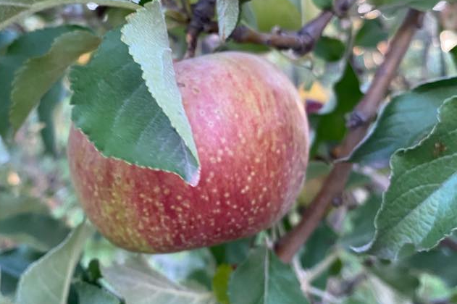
Query: How wide should I open the fingers to get around the apple located at x=229, y=161? Measure in inches.
Result: 3.1 inches
